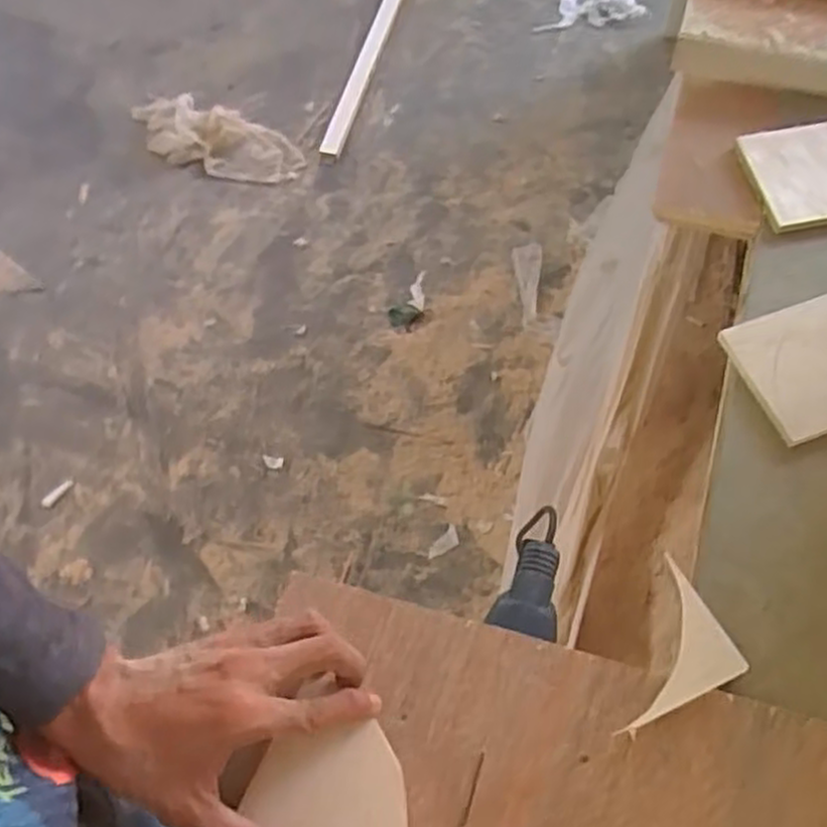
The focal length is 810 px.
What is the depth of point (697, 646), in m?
0.490
